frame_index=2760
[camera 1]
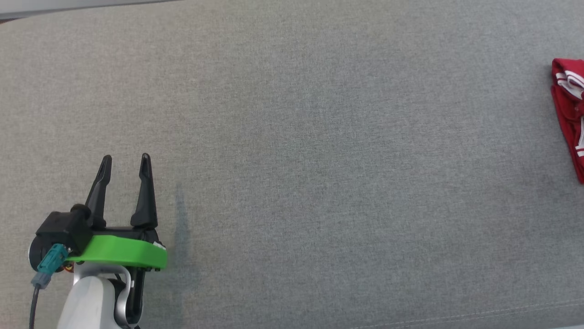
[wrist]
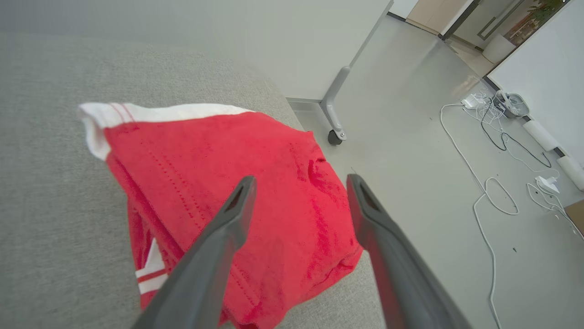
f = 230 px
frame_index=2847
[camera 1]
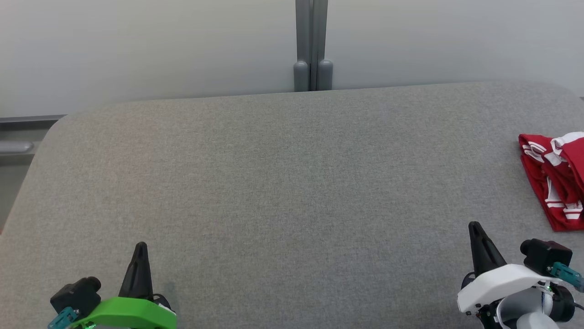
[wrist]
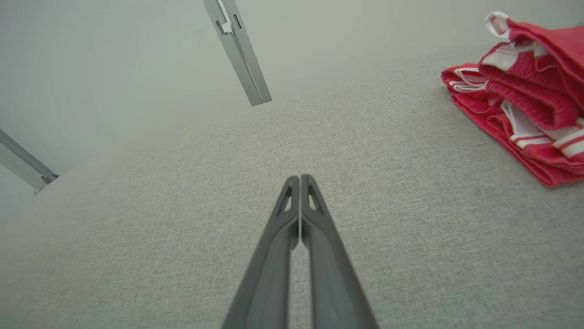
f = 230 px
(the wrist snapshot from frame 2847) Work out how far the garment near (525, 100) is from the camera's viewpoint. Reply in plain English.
That's 18.3 centimetres.

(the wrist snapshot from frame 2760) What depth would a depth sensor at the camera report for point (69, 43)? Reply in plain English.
23.8 centimetres from the camera.

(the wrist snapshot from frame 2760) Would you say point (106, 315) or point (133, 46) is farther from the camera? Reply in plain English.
Point (133, 46), I'd say.

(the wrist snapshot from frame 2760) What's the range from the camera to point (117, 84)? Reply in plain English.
Roughly 22.9 centimetres.

